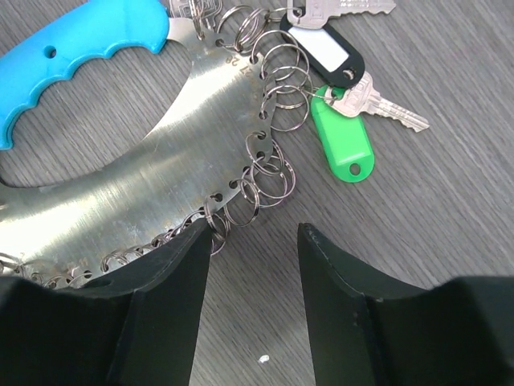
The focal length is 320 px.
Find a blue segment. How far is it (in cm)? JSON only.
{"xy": [100, 27], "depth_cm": 15.0}
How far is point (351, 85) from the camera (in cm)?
14.7
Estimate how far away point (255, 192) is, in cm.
15.5
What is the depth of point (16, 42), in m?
0.157
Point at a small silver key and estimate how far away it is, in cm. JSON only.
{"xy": [359, 100], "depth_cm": 14.9}
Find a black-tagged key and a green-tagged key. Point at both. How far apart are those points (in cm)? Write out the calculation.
Black-tagged key: pixel (332, 56), depth ~ 14.8 cm
Green-tagged key: pixel (343, 136), depth ~ 14.9 cm
Offset in the image plane ~ 3.8 cm
Depth offset = 14.9 - 14.8 = 0.1 cm
Total distance = sqrt(offset in the image plane**2 + depth offset**2) = sqrt(3.8**2 + 0.1**2) = 3.8 cm
